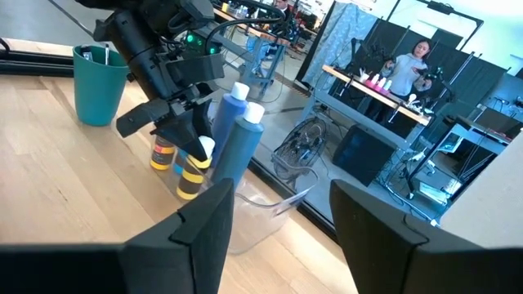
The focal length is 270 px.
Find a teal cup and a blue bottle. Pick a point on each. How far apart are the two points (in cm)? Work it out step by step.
Teal cup: at (100, 78), depth ~ 42.7 cm
Blue bottle: at (248, 129), depth ~ 38.4 cm
Difference across the image ~ 25.5 cm
Depth difference = 42.7 - 38.4 = 4.3 cm
Straight-line distance = sqrt(difference across the image**2 + depth difference**2) = sqrt(25.5**2 + 4.3**2) = 25.9 cm
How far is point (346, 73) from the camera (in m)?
2.942
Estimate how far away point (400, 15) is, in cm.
335.4
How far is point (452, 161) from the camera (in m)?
3.371
